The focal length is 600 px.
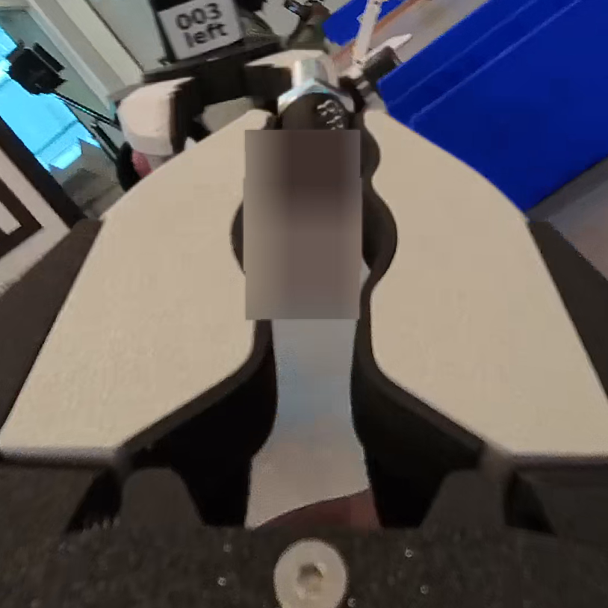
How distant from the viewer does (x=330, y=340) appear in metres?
0.446

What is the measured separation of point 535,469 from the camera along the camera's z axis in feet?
0.220

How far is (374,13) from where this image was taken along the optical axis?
1204 millimetres

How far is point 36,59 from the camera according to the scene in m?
3.452
